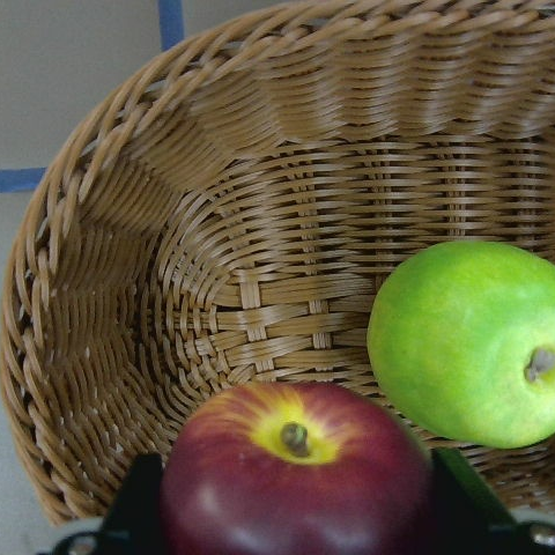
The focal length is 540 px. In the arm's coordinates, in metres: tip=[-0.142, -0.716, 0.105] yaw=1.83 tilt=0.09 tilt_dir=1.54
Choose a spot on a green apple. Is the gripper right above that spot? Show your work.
Green apple: at (483, 342)
Going straight down, the gripper lands at: (263, 375)
Offset right in the image ~ 0.068 m
Offset up in the image ~ 0.031 m
Image right, in the arm's axes = (cos(yaw), sin(yaw)) = (cos(1.83), sin(1.83)) = (-0.256, 0.967)
Image up, in the arm's axes = (-sin(yaw), cos(yaw)) = (-0.967, -0.256)
Move = offset right * image right + offset up * image up = 0.068 * (-0.256, 0.967) + 0.031 * (-0.967, -0.256) = (-0.047, 0.058) m
Target = tip + move = (-0.142, -0.716) + (-0.047, 0.058) = (-0.189, -0.658) m
Distance to move = sqrt((-0.047)**2 + 0.058**2) = 0.075 m
Lined up (within 0.02 m)? 0.075 >= 0.02, so no
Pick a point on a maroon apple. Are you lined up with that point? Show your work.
Maroon apple: at (293, 485)
Going straight down, the gripper lands at: (263, 375)
Offset right in the image ~ -0.005 m, ignoring height (the point only appears right of the landing spot because of the viewpoint)
Offset up in the image ~ 0.016 m, ignoring height (the point only appears below the landing spot because of the viewpoint)
Image right, in the arm's axes = (cos(yaw), sin(yaw)) = (cos(1.83), sin(1.83)) = (-0.256, 0.967)
Image up, in the arm's axes = (-sin(yaw), cos(yaw)) = (-0.967, -0.256)
Move = offset right * image right + offset up * image up = -0.005 * (-0.256, 0.967) + 0.016 * (-0.967, -0.256) = (-0.014, -0.009) m
Target = tip + move = (-0.142, -0.716) + (-0.014, -0.009) = (-0.156, -0.725) m
Distance to move = sqrt((-0.014)**2 + (-0.009)**2) = 0.017 m
Lined up (within 0.02 m)? 0.017 < 0.02, so yes
